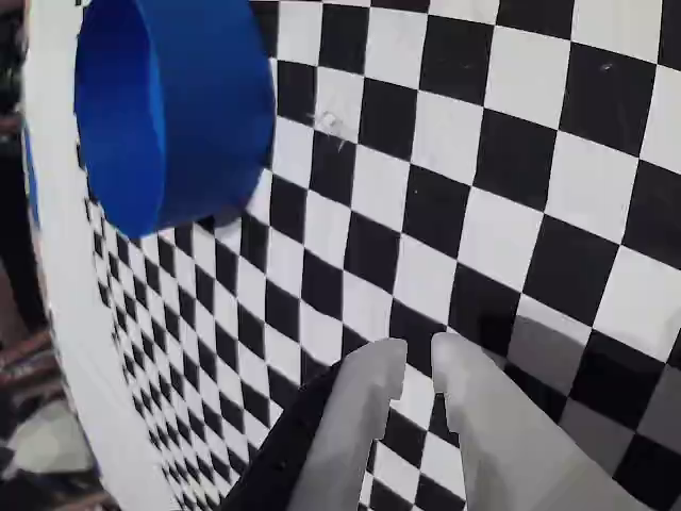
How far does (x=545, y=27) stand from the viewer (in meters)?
0.116

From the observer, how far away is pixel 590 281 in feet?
0.411

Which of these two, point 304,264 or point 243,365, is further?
point 243,365

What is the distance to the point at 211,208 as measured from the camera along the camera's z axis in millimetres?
199

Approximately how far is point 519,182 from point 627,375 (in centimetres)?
5.2

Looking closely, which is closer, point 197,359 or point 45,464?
point 197,359

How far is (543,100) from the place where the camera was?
122 millimetres

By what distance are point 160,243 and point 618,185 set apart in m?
0.235

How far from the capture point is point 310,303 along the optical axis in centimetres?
19.9

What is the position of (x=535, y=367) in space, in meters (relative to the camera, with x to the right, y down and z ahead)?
(0.039, 0.029, 0.142)

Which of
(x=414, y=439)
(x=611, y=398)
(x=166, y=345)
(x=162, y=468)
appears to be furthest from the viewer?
(x=162, y=468)

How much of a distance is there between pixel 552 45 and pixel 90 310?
42.9 cm

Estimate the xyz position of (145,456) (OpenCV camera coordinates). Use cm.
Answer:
(-20.6, 17.7, 43.9)

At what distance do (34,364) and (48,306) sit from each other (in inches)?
27.83

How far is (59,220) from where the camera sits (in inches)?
17.51

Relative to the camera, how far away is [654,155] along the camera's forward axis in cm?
10.7

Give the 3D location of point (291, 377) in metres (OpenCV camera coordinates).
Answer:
(-0.036, 0.049, 0.221)

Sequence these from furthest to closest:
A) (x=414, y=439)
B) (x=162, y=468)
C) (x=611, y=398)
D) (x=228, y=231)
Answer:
(x=162, y=468), (x=228, y=231), (x=414, y=439), (x=611, y=398)

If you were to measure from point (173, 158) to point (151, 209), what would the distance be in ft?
0.228

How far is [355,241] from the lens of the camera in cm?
17.5

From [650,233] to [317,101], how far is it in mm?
105

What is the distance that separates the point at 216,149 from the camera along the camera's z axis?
0.579ft

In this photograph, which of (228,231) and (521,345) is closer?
(521,345)
